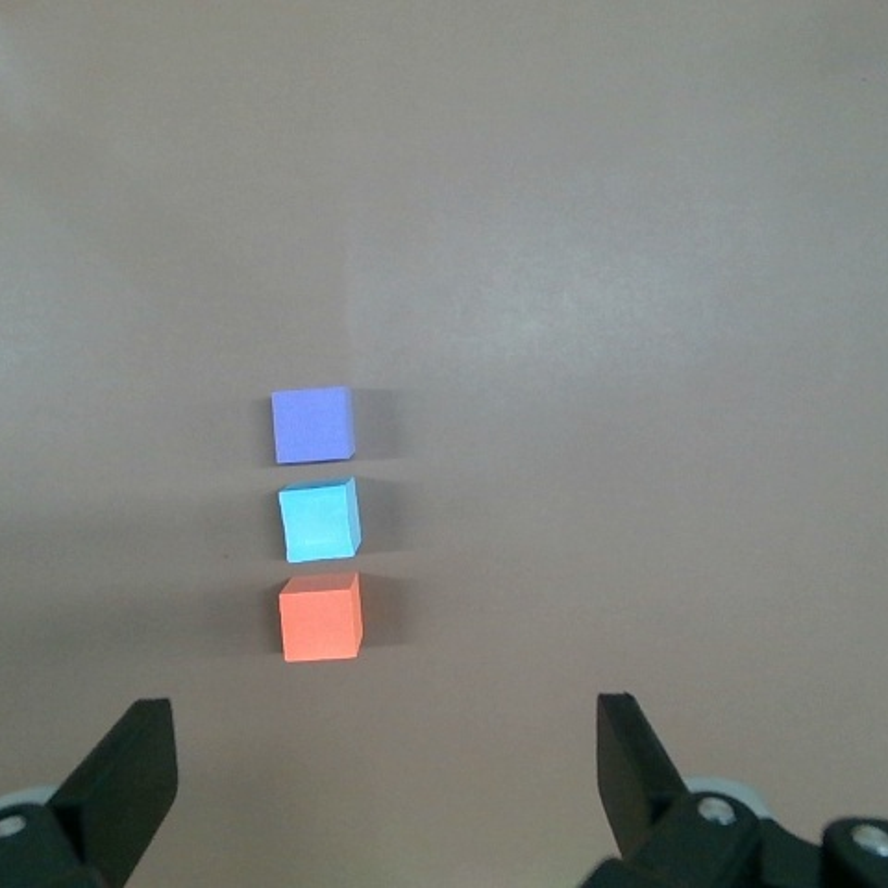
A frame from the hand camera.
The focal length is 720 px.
> What's the left-right separation from the fingertips to the blue block at (320,509), in mm?
left 80 mm
> Is the gripper going to be short of the blue block at (320,509) even after moving 900 mm in the direction it points? Write 1 for yes and 0 for no.
0
